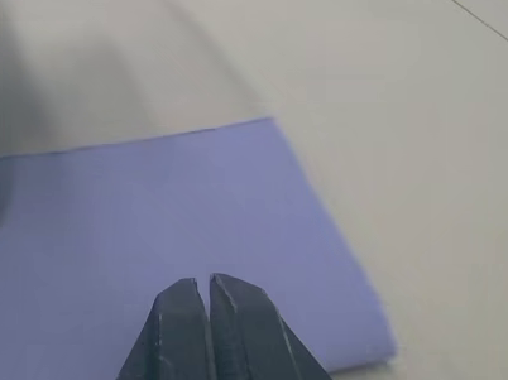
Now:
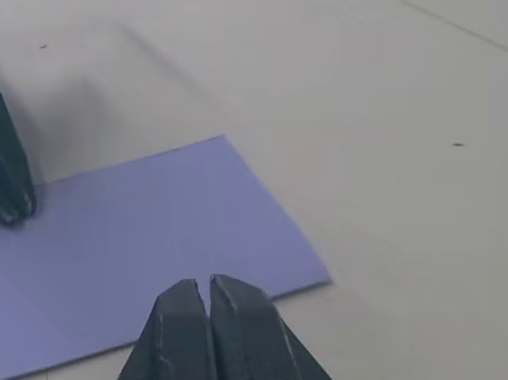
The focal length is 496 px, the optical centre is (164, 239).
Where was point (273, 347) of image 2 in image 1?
on the gripper
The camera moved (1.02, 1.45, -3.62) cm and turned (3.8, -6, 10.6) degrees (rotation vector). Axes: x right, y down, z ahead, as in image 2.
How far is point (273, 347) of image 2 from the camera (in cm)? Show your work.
In image 1: it moves with the camera, so can't triangulate
Depth ≈ 7.0 cm
